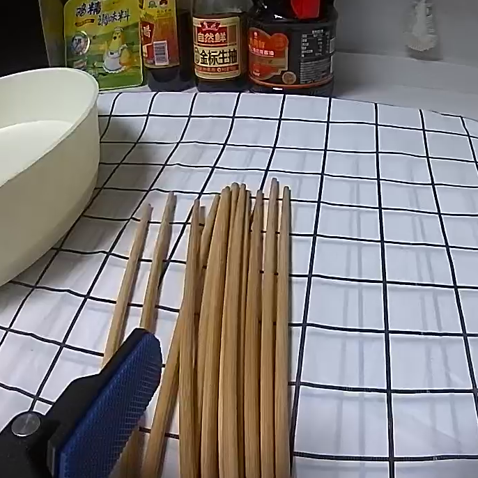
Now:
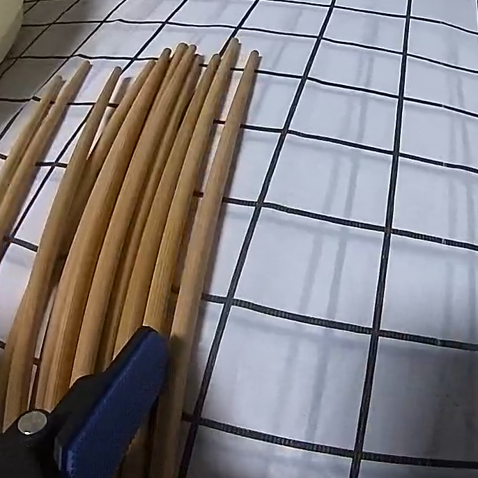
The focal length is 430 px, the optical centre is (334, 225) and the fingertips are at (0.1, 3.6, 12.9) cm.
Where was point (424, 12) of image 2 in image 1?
[388, 148]
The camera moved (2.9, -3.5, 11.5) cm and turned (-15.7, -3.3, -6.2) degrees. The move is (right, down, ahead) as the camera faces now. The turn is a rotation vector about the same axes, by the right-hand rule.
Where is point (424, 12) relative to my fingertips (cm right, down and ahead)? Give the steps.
Same point in image 1: (388, 148)
Lens distortion: too large to triangulate
Depth ~ 24.2 cm
Right of the camera ~ 5.7 cm
Down from the camera ~ -13.3 cm
Offset = (right, down, depth) - fingertips = (5.7, -13.3, 24.2) - (0.1, 3.6, 12.9) = (5.6, -16.9, 11.3) cm
Between the fingers? no
